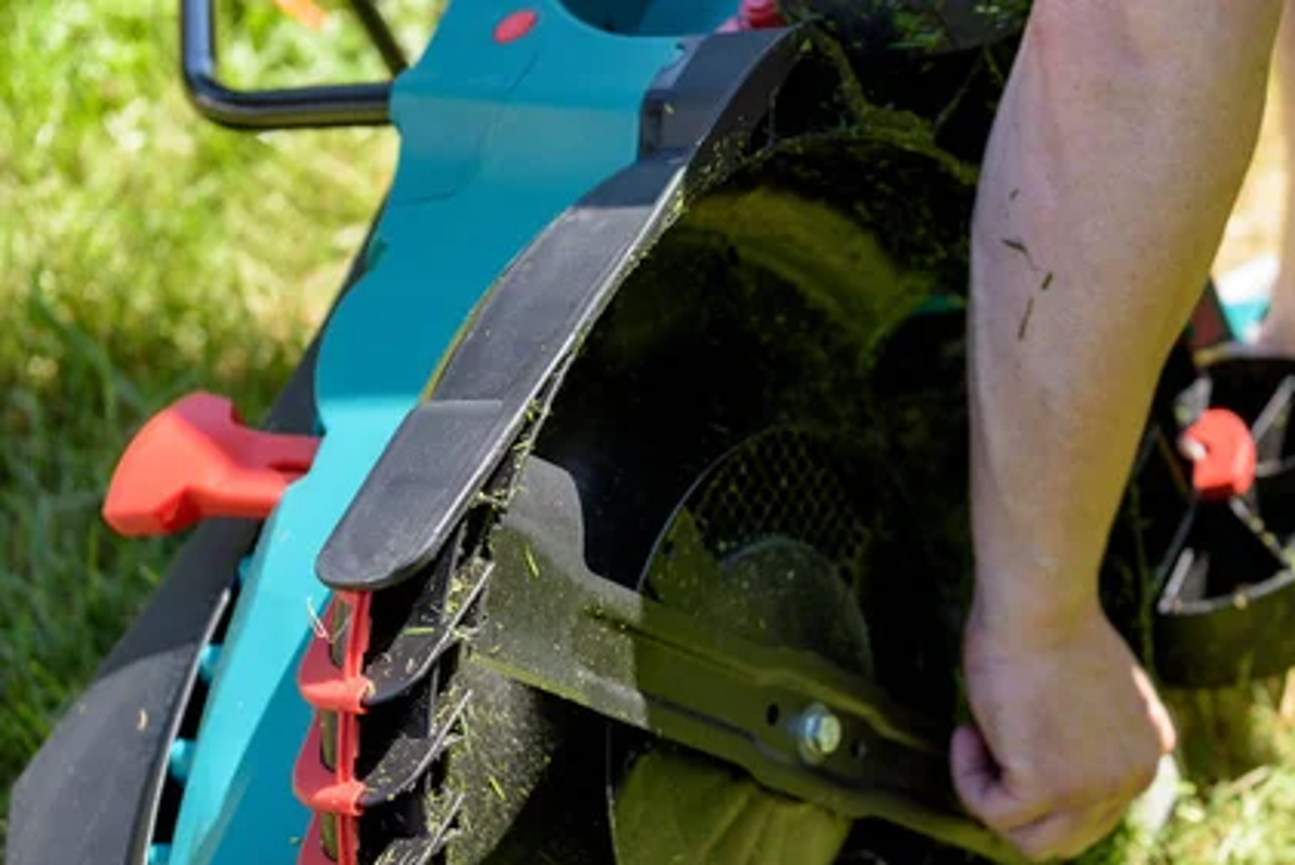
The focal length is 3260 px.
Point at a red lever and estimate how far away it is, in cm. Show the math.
Location: (201, 469)
Opposite edges: (103, 503), (318, 441)
Size in the image = √((318 − 103)² + (503 − 441)²) = 224 px
Real size ≈ 10.0 cm
Distance = focal length × real size / size in the image = 3260 × 10.0 / 224 = 145.5 cm
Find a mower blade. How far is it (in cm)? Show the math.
Location: (702, 681)
Opposite edges: (493, 552), (1022, 860)
Size in the image = √((1022 − 493)² + (860 − 552)²) = 612 px
Real size ≈ 27.0 cm
Distance = focal length × real size / size in the image = 3260 × 27.0 / 612 = 143.8 cm
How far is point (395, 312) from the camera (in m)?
1.475
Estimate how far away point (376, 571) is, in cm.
123.7
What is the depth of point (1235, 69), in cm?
136.7
